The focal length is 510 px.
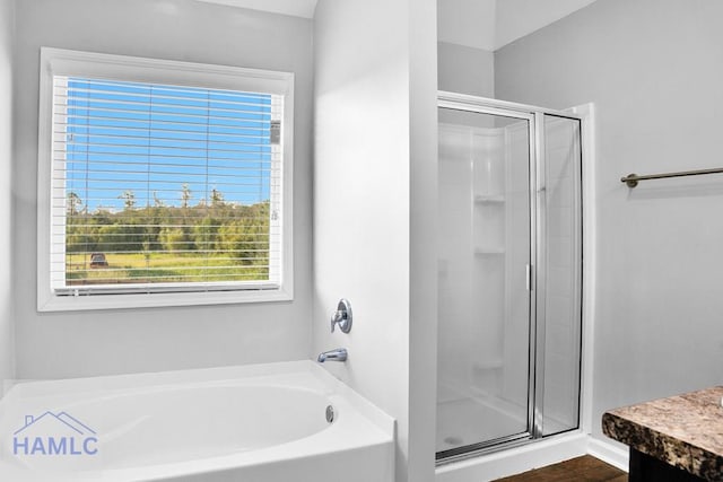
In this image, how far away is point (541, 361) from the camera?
2.52 metres

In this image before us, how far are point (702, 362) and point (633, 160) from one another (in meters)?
0.92

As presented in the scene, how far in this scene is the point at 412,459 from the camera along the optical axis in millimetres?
1833

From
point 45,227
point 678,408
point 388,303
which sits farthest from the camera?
point 45,227

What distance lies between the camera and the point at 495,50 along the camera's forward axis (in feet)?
10.6

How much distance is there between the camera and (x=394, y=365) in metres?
1.91

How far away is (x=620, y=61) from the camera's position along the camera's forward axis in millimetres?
2439

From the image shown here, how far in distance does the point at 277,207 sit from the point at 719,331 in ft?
6.90

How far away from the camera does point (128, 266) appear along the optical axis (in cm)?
257

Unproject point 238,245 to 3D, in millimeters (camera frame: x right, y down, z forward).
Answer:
(-657, 24, 2760)

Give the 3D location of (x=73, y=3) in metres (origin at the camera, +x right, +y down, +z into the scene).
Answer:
(-1.36, -1.12, 2.43)

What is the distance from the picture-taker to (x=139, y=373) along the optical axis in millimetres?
2545

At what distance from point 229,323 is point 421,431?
4.19ft

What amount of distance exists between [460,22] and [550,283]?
168 centimetres

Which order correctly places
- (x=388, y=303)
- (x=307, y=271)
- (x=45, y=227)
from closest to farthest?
1. (x=388, y=303)
2. (x=45, y=227)
3. (x=307, y=271)

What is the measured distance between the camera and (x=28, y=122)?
238 centimetres

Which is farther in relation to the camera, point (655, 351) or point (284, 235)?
point (284, 235)

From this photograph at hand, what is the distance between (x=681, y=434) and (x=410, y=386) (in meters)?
0.99

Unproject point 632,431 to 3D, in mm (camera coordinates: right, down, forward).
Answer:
(515, 364, 980)

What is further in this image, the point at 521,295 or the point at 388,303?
the point at 521,295

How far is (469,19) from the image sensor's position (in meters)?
3.14

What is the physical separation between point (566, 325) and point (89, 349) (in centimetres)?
234

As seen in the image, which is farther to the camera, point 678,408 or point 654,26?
point 654,26
